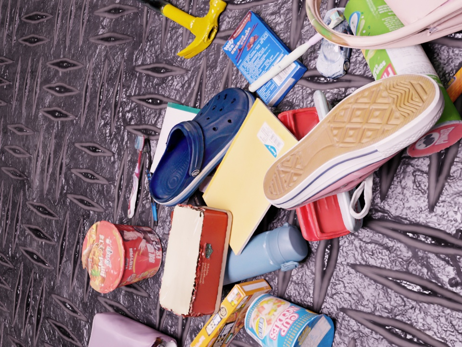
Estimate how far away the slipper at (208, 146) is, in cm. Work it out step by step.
Edges: (230, 88), (162, 205)
Actual span across the line of sight ≈ 23.3 cm
Span in the image = √((230 − 162)² + (205 − 88)²) = 135 px
Focal length ≈ 440 px
Depth = focal length × actual span ÷ span in the image = 440 × 23.3 ÷ 135 = 75.9 cm
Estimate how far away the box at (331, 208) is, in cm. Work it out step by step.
Edges: (294, 109), (337, 237)
Actual span across the line of sight ≈ 19.1 cm
Span in the image = √((337 − 294)² + (237 − 109)²) = 135 px
Depth = focal length × actual span ÷ span in the image = 440 × 19.1 ÷ 135 = 62.3 cm
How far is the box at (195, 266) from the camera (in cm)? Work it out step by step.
Edges: (203, 206), (187, 316)
Actual span across the line of sight ≈ 17.6 cm
Span in the image = √((203 − 187)² + (316 − 206)²) = 111 px
Depth = focal length × actual span ÷ span in the image = 440 × 17.6 ÷ 111 = 69.8 cm
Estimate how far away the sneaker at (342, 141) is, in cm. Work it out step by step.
Edges: (270, 203), (432, 79)
Actual span across the line of sight ≈ 24.3 cm
Span in the image = √((432 − 270)² + (203 − 79)²) = 204 px
Depth = focal length × actual span ÷ span in the image = 440 × 24.3 ÷ 204 = 52.4 cm
